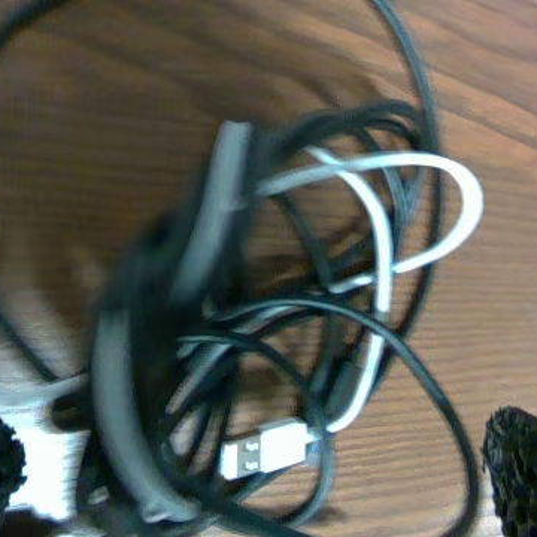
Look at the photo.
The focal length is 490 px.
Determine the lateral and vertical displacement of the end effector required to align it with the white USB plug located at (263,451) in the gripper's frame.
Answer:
5 mm right / 53 mm down
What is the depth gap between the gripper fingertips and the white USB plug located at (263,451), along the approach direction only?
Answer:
47 mm
